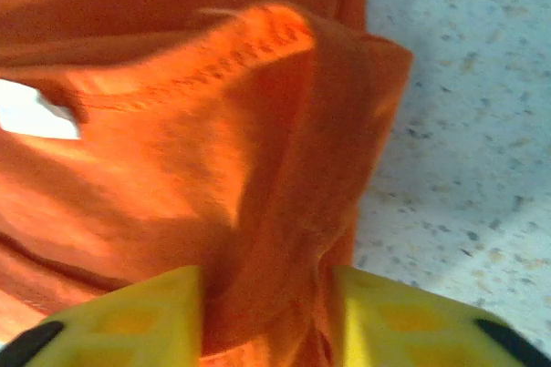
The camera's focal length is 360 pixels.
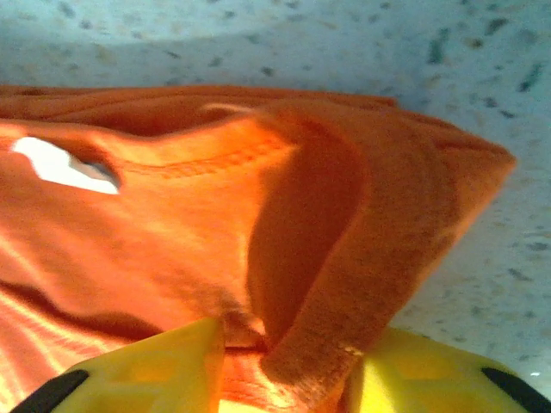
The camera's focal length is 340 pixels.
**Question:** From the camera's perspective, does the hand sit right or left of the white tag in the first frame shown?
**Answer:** right

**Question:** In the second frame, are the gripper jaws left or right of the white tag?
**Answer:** right

